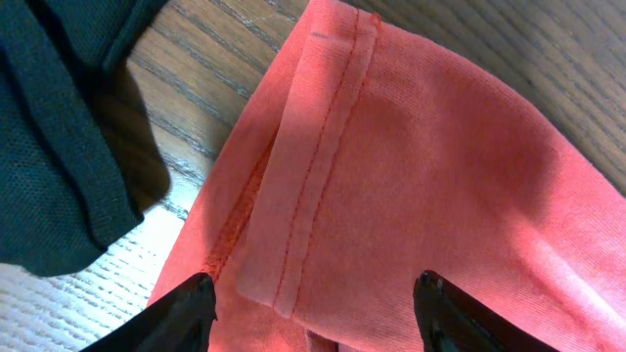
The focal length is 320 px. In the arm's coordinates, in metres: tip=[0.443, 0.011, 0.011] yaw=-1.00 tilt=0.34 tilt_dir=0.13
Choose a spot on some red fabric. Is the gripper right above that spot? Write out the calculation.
Red fabric: at (396, 172)
Where the gripper would land: (310, 280)
Offset right in the image ~ 0.029 m
Offset up in the image ~ 0.032 m
Image right, in the arm's axes = (cos(yaw), sin(yaw)) = (cos(-1.00), sin(-1.00)) = (0.540, -0.841)
Image up, in the arm's axes = (-sin(yaw), cos(yaw)) = (0.841, 0.540)
Move = offset right * image right + offset up * image up = 0.029 * (0.540, -0.841) + 0.032 * (0.841, 0.540) = (0.043, -0.007) m
Goal = tip + move = (0.443, 0.011) + (0.043, -0.007) = (0.486, 0.004) m
Length of the move = sqrt(0.043**2 + (-0.007)**2) = 0.044 m
Lined up (within 0.02 m)? 0.044 >= 0.02, so no
